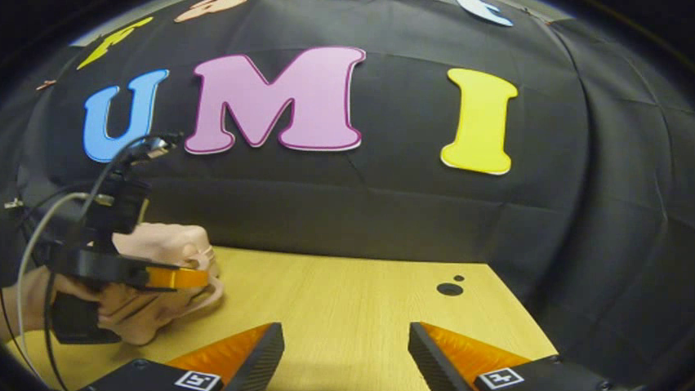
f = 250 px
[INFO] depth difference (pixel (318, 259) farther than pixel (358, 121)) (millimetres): 84
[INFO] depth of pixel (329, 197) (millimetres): 515
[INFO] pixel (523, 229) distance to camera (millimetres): 537
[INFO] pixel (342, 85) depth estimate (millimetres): 427
